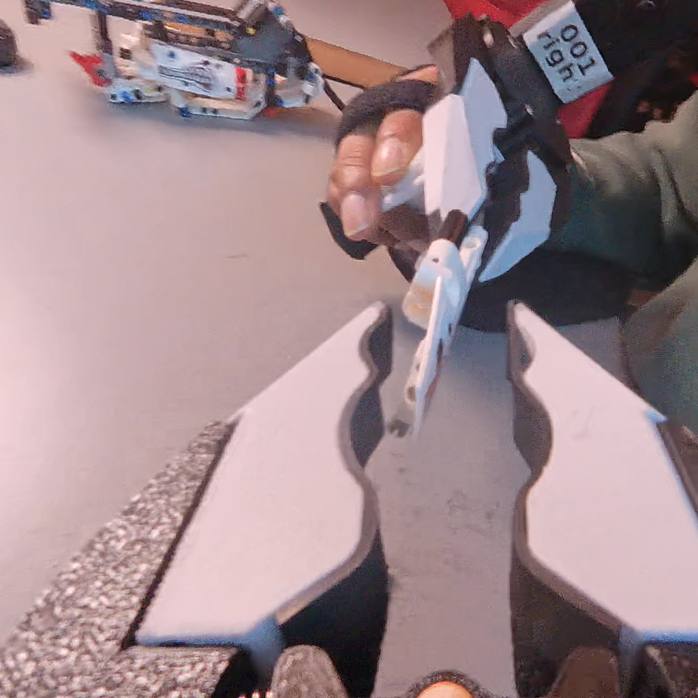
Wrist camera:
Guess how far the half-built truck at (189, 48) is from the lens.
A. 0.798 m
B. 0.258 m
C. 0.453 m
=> C. 0.453 m
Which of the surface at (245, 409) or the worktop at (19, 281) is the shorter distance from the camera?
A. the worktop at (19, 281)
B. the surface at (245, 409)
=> B. the surface at (245, 409)
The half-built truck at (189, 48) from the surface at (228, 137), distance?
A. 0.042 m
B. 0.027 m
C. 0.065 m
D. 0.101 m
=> C. 0.065 m
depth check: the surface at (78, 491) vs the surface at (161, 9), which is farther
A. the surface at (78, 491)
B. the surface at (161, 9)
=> B. the surface at (161, 9)
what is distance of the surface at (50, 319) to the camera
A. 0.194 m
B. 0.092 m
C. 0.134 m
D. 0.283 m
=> D. 0.283 m
